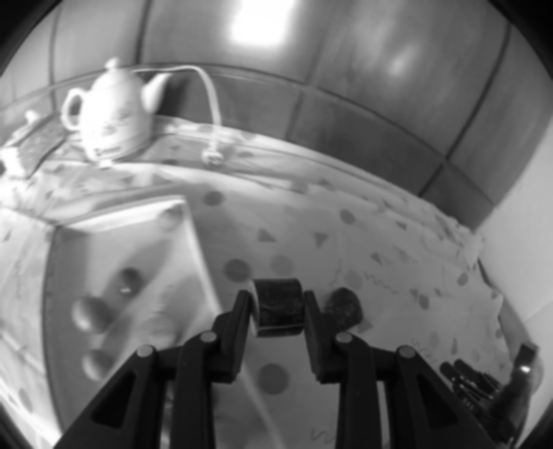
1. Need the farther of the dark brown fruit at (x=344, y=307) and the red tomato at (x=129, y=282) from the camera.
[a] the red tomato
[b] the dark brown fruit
[b]
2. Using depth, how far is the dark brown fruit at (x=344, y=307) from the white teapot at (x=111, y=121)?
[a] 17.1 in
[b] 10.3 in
[a]
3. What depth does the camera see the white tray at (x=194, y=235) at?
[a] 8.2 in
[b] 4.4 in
[a]
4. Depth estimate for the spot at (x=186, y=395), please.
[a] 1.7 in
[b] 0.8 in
[a]
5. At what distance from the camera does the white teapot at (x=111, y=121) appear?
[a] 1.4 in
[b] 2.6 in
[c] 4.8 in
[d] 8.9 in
[d]
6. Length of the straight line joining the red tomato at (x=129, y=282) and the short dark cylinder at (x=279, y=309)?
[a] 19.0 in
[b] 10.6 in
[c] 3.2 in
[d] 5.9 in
[d]
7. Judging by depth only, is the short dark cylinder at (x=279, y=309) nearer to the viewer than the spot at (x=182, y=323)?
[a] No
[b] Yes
[b]
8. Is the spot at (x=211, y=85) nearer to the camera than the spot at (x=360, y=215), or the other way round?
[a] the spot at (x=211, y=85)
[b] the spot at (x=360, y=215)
[a]
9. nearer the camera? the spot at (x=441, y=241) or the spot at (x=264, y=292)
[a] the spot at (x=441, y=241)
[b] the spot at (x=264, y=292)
[b]
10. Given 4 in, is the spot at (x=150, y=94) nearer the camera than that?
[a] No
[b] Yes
[a]
